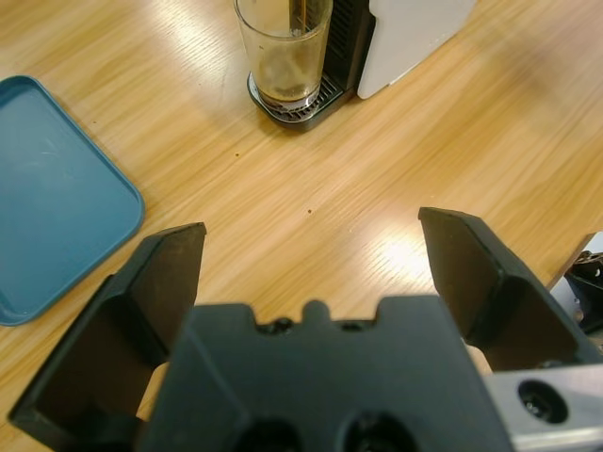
Operator: What depth would a depth sensor at the camera report for pixel <346, 177>? In mm, please.
Robot: 294 mm
Operator: What's the distance between pixel <403, 101> and pixel <469, 213>? In mm, please.
Robot: 146 mm
Operator: What is the depth value of pixel <403, 101>? In mm, please.
Robot: 317 mm
Operator: Give me the depth of pixel <399, 205>. In mm, please.
Robot: 290 mm
Operator: Tell me how far into the scene pixel <150, 17> sits, measured from the camera. In mm, please.
Robot: 327 mm
Operator: For this image, determine the depth of pixel <469, 213>. In mm, please.
Robot: 292 mm
Operator: Please tell me the depth of pixel <510, 186> as seen from the camera. In mm, please.
Robot: 300 mm
Operator: Say the depth of pixel <562, 69>. In mm, please.
Robot: 340 mm
